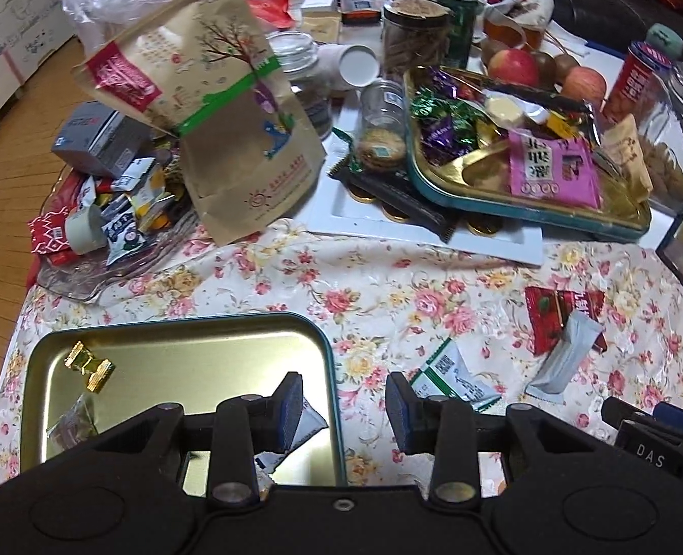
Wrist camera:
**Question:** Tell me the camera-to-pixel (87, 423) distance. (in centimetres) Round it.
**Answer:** 28

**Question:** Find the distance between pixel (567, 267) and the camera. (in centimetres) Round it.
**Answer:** 34

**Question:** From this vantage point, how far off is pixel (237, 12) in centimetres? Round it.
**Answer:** 30

